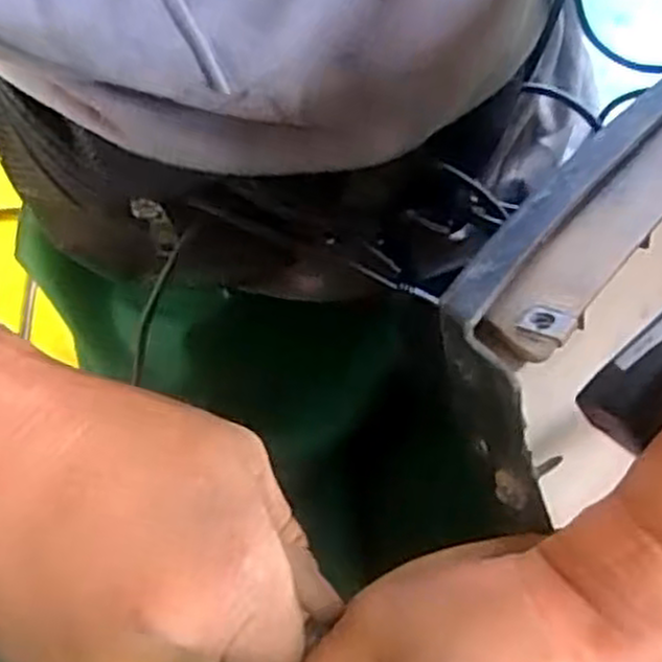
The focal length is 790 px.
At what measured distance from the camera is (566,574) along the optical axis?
22.7 centimetres

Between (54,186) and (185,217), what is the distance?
0.061 m

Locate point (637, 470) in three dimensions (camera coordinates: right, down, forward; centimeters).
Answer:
(9.5, 4.4, 23.7)

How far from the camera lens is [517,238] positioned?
283 millimetres

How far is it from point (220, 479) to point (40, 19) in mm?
154

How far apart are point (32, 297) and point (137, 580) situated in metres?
0.673

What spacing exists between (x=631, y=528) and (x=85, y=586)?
15.6 cm

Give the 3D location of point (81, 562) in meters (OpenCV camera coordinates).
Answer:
(-0.067, 0.064, 0.215)

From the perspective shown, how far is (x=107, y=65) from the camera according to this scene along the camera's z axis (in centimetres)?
29.1

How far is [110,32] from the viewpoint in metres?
0.273

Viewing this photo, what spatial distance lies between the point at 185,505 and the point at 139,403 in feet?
0.126

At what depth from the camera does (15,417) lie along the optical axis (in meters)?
0.225

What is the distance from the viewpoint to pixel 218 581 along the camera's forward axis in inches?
8.53

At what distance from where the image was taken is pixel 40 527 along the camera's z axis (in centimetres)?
21.7

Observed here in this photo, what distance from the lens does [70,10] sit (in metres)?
0.263

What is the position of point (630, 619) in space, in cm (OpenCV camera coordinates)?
(8.6, 8.4, 21.6)

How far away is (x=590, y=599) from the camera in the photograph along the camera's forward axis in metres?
0.221
